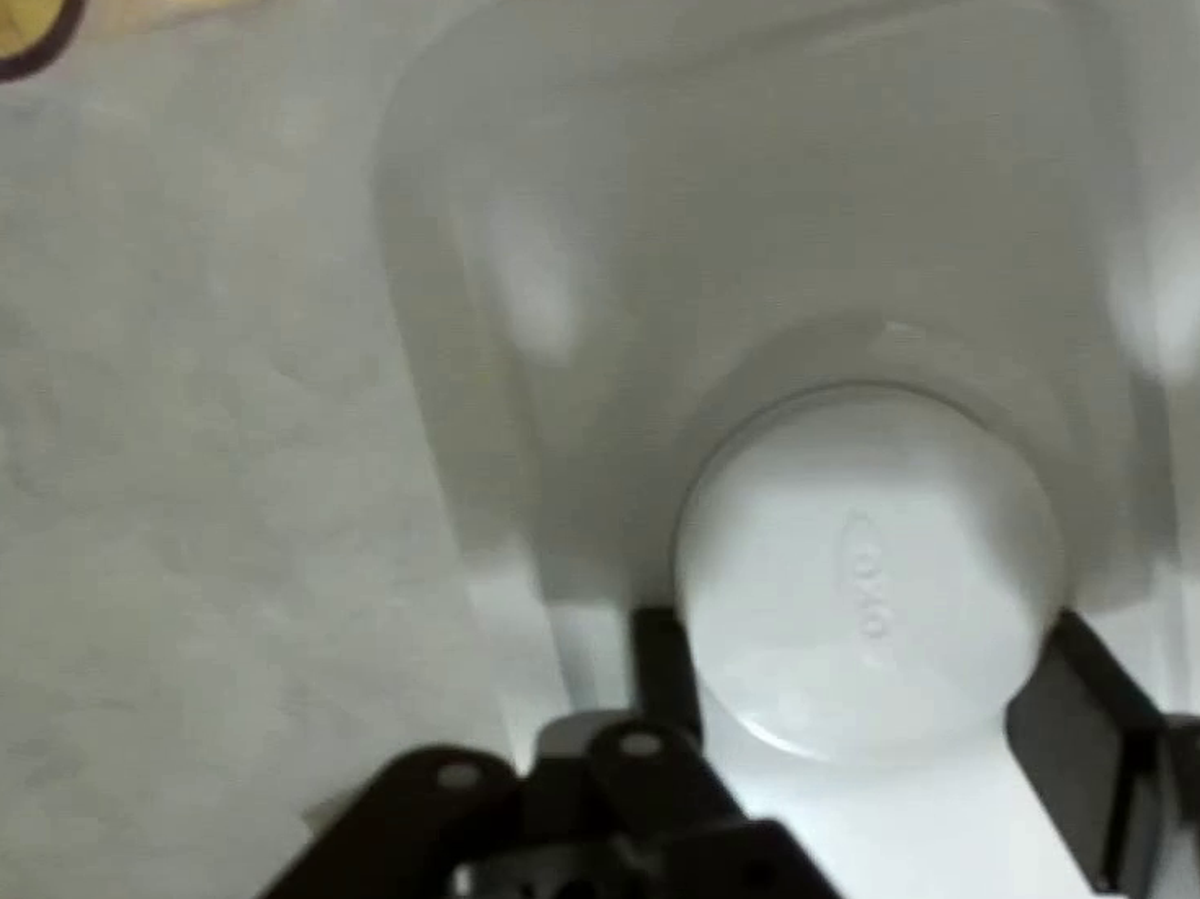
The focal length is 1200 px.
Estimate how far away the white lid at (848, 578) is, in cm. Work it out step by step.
Physical size ≈ 5.1 cm
Edges: (682, 612), (1058, 537)
Size in pixels = √((1058 - 682)² + (612 - 537)²) = 383 px
Distance from the camera = focal length × physical size / size in pixels = 1200 × 5.1 / 383 = 16.0 cm
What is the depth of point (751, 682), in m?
0.163
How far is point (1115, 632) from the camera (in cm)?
17.4
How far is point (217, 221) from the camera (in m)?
0.378
